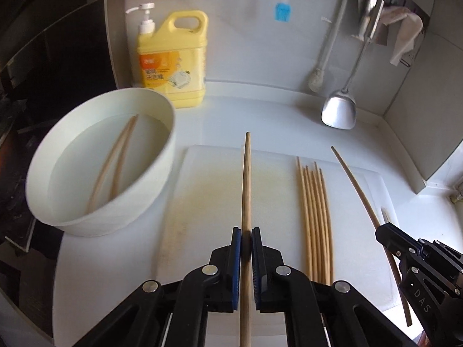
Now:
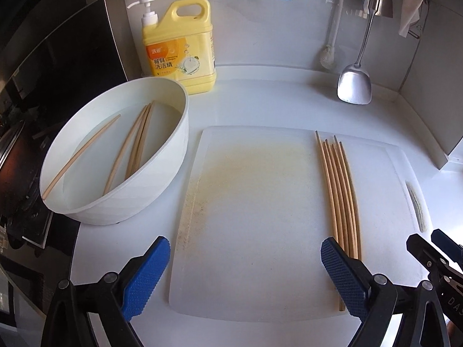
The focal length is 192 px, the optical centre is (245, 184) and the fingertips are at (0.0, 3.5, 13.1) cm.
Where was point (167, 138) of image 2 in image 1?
[153, 158]
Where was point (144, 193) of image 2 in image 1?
[129, 211]
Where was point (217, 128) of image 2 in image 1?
[201, 147]
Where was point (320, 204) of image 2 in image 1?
[296, 231]
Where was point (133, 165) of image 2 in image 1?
[118, 178]
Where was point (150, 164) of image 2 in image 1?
[137, 185]
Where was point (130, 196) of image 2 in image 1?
[116, 214]
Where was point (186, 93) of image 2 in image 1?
[173, 109]
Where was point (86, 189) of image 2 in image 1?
[71, 199]
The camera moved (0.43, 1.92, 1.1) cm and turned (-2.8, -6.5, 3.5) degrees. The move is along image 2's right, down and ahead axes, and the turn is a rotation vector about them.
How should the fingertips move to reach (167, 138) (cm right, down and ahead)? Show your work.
In image 1: (153, 158)
Lens distortion: too large to triangulate
Depth by eye ~ 27.5 cm
Right of the camera ~ -12.3 cm
Down from the camera ~ -7.2 cm
Offset = (right, down, depth) - fingertips = (-12.3, -7.2, 27.5) - (0.0, 3.5, 13.1) = (-12.3, -10.7, 14.4) cm
Would closing now pinch that exact spot? no
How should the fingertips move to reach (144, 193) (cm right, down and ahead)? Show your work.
In image 1: (129, 211)
Lens distortion: too large to triangulate
Depth by eye ~ 20.0 cm
Right of the camera ~ -11.8 cm
Down from the camera ~ 1.0 cm
Offset = (right, down, depth) - fingertips = (-11.8, 1.0, 20.0) - (0.0, 3.5, 13.1) = (-11.8, -2.5, 6.9) cm
Would closing now pinch that exact spot? no
